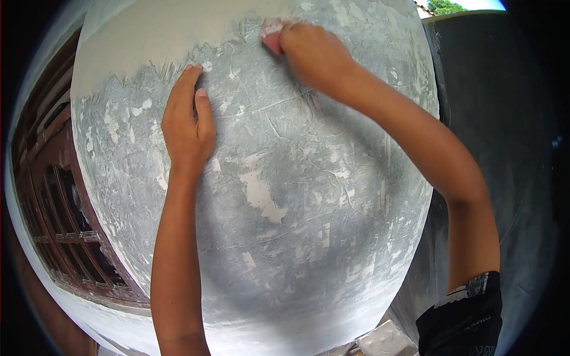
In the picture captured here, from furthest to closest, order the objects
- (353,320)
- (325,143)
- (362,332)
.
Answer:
(362,332) > (353,320) > (325,143)

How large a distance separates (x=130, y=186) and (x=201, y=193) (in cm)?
15.0

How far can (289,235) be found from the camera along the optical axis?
35.3cm

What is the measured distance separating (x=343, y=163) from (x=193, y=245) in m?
0.284

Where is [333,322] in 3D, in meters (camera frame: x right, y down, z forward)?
(0.192, 0.558, 0.546)

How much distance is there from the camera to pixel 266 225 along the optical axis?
0.334m

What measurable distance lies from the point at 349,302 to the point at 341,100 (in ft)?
2.037

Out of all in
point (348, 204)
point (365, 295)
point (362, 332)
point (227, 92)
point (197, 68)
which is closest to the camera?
point (197, 68)

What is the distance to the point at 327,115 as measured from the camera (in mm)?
290

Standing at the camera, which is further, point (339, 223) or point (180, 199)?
point (339, 223)

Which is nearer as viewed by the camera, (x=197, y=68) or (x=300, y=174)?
(x=197, y=68)

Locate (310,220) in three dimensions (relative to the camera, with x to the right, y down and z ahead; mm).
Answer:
(51, 74, 350)

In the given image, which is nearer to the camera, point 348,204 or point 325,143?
point 325,143

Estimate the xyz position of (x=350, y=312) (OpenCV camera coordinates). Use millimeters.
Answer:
(255, 507, 540)

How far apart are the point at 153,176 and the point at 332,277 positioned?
47.8cm

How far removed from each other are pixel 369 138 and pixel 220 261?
390 mm

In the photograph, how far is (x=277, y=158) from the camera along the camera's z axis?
297 millimetres

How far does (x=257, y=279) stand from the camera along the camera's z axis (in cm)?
37.6

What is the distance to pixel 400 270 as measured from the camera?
0.522 metres

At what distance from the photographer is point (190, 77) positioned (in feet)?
0.623

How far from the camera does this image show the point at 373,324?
0.707 metres

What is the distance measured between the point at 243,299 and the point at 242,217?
0.255m

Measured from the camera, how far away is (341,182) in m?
0.338
